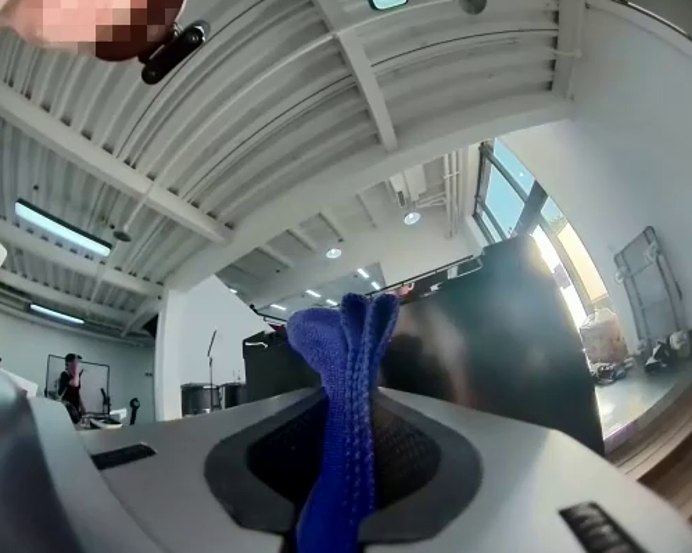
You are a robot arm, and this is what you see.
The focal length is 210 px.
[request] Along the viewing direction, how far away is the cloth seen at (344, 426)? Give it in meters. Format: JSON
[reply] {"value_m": 0.08}
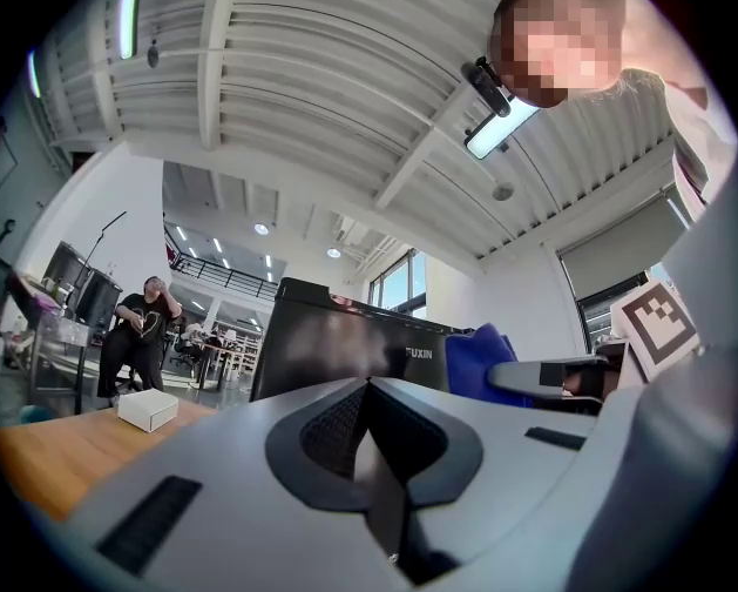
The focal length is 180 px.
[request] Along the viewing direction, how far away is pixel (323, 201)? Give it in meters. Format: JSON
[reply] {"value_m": 1.67}
